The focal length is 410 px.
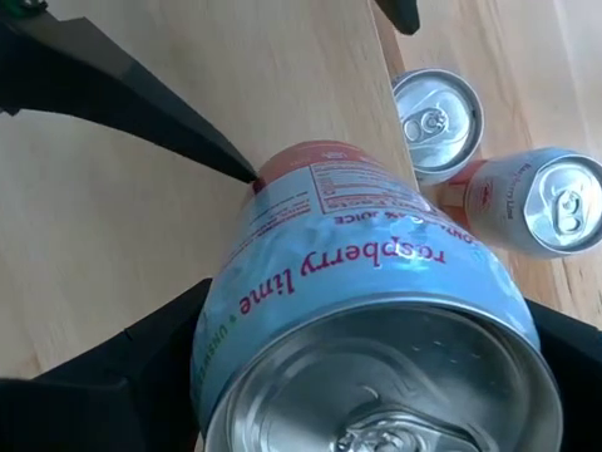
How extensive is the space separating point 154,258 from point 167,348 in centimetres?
13.0

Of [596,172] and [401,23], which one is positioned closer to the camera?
[401,23]

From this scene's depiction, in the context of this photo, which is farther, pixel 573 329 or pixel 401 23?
pixel 401 23

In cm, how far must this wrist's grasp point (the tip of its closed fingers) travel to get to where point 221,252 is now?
9.9

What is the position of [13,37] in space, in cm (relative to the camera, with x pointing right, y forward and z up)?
(-6.6, 9.5, 4.3)

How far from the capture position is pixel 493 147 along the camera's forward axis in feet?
1.092

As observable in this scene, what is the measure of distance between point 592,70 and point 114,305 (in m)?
0.395

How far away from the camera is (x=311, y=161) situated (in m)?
0.112

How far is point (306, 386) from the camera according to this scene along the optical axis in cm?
7.1

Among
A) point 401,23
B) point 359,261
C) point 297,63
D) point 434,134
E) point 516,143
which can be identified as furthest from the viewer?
point 516,143

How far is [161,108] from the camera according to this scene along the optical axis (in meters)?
0.118

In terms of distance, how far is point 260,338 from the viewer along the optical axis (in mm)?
62

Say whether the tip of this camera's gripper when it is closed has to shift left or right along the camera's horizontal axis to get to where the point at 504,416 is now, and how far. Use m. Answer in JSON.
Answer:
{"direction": "right", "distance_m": 0.023}

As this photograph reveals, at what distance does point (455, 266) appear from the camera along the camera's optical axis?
66 mm

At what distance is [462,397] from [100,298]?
0.174m

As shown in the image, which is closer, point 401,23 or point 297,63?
point 401,23

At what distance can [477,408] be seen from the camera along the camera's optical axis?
73mm

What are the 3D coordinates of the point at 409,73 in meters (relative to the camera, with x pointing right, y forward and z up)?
(0.058, 0.214, 0.081)

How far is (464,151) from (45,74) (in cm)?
18.9

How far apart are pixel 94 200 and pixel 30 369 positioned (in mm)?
245

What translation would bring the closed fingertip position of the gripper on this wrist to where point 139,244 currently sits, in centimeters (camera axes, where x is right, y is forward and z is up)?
(-9.0, 8.4, 1.0)

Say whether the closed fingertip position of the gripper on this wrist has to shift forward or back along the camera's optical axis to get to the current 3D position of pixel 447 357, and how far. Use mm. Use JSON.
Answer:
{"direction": "back", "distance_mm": 39}

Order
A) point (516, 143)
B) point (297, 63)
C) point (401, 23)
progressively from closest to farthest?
point (401, 23) < point (297, 63) < point (516, 143)

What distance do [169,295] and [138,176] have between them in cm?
5.7

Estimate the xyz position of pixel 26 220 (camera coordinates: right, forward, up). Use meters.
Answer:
(-0.127, 0.192, 0.003)

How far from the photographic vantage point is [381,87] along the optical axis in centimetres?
18.6

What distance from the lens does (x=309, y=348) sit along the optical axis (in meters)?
0.068
